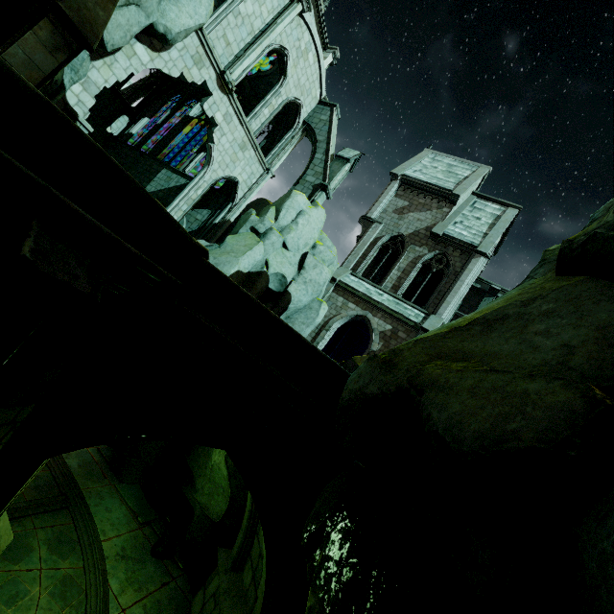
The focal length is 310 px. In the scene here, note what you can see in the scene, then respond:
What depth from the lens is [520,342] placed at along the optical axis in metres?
3.60

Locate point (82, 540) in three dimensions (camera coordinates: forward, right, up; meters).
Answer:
(9.12, -6.65, -6.94)

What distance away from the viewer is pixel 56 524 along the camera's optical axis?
9.09 meters

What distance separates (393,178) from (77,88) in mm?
19317

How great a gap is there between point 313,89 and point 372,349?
1733 centimetres

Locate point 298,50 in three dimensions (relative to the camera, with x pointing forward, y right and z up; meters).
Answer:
(17.91, -0.48, 14.97)

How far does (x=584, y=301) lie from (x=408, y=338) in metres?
15.2

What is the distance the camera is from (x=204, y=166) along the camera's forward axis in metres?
16.8

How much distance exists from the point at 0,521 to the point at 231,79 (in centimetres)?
1776

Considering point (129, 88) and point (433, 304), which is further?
point (129, 88)

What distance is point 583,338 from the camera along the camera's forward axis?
3.05 m

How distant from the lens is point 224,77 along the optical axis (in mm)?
14711

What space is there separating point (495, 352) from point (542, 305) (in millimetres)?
882

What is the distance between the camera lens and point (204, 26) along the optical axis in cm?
1360

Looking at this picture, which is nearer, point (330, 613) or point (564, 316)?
point (330, 613)

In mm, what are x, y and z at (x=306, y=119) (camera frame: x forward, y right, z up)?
(20766, -32, 12686)

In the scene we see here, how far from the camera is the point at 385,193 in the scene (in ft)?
75.6

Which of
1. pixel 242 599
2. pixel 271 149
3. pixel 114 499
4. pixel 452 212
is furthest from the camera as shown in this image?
pixel 452 212

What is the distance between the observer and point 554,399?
2461 millimetres

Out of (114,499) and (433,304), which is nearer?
(114,499)

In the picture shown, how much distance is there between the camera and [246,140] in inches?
701

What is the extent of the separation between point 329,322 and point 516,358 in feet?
53.7

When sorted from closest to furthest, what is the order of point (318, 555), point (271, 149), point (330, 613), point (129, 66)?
point (330, 613) → point (318, 555) → point (129, 66) → point (271, 149)
